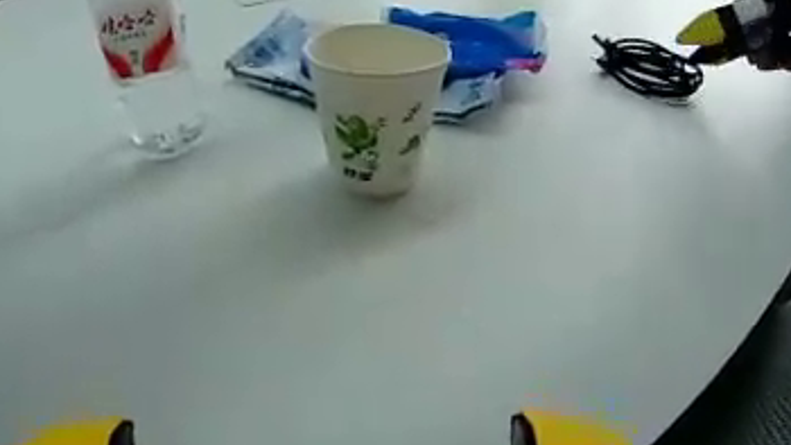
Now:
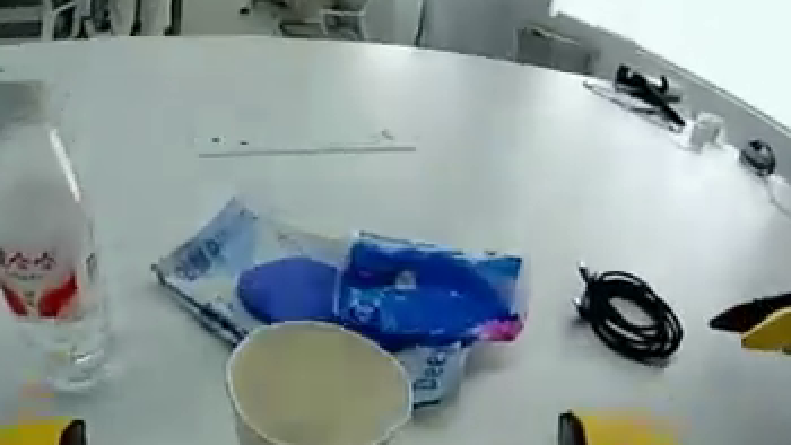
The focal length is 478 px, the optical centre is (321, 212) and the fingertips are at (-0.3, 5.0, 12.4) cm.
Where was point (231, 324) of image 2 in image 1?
[299, 85]
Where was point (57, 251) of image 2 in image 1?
[158, 7]
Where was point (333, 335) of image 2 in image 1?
[383, 30]
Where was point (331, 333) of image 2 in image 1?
[377, 27]
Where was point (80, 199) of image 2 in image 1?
out of view
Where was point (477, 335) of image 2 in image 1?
[507, 67]
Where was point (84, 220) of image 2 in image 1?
out of view
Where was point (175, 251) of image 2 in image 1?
[242, 49]
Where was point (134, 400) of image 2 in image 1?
[223, 154]
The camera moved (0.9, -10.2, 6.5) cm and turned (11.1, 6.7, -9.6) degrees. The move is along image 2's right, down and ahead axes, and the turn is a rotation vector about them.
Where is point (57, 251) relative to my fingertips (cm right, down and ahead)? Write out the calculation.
In image 1: (158, 7)
Lens distortion: too large to triangulate
Depth ≈ 18.5 cm
Right of the camera ≈ -11.5 cm
Down from the camera ≈ 1.7 cm
From the fingertips = (right, down, depth) - fingertips = (-11.5, 1.7, 18.5) - (-0.3, 5.0, 12.4) = (-11.2, -3.3, 6.1) cm
Between the fingers? no
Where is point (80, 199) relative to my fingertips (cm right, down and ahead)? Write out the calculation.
In image 1: out of view, so can't triangulate
Depth ≈ 19.2 cm
Right of the camera ≈ -10.7 cm
Down from the camera ≈ -0.5 cm
From the fingertips = (right, down, depth) - fingertips = (-10.7, -0.5, 19.2) - (-0.3, 5.0, 12.4) = (-10.4, -5.5, 6.8) cm
Between the fingers? no
